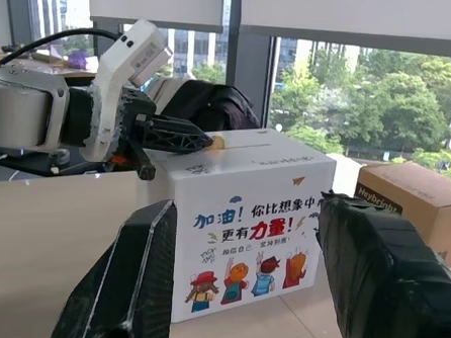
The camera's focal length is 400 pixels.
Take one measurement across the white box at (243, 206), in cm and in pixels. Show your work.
True span ≈ 18.0 cm
Edge pixels: (224, 132), (268, 297)
Span in pixels = √((268 − 224)² + (297 − 132)²) = 171 px
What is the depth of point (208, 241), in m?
0.35
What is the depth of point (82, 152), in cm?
33.4
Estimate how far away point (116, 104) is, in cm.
31.5
